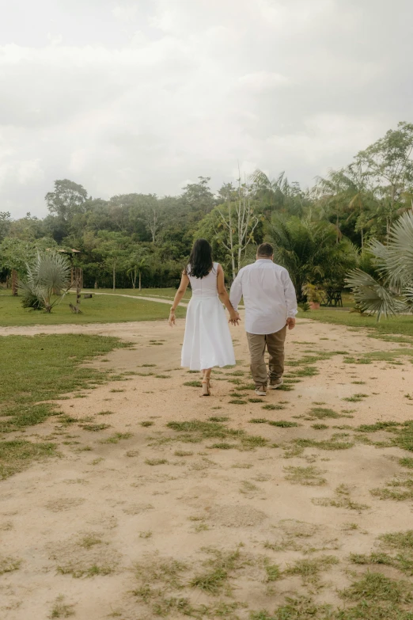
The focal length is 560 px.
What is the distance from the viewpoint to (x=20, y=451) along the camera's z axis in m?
4.35

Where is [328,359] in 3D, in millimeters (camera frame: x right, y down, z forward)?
(2094, 840, 9586)

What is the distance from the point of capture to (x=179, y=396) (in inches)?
257

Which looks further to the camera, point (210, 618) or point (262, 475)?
point (262, 475)

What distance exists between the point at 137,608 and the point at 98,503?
3.57 feet

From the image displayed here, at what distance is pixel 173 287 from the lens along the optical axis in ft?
153

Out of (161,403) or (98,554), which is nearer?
(98,554)

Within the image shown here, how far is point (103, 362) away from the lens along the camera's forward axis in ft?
31.0

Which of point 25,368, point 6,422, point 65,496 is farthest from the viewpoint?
point 25,368

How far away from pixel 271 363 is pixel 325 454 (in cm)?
279

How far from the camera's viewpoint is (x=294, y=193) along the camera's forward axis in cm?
5356

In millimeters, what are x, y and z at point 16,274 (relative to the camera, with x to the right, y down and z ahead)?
(-11457, -2144, 33688)

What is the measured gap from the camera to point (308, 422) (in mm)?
5320

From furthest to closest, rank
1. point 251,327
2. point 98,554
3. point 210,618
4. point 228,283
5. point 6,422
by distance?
1. point 228,283
2. point 251,327
3. point 6,422
4. point 98,554
5. point 210,618

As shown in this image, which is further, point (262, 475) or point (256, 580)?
point (262, 475)

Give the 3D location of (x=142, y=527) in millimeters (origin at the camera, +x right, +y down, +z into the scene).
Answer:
(-346, 1183, 3041)

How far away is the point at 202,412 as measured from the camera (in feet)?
18.8

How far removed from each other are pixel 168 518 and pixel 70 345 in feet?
29.1

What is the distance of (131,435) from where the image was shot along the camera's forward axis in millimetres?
4898

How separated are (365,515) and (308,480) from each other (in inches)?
23.7

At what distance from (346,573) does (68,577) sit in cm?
127

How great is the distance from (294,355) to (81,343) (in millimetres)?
4695

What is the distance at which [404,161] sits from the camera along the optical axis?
40344 millimetres
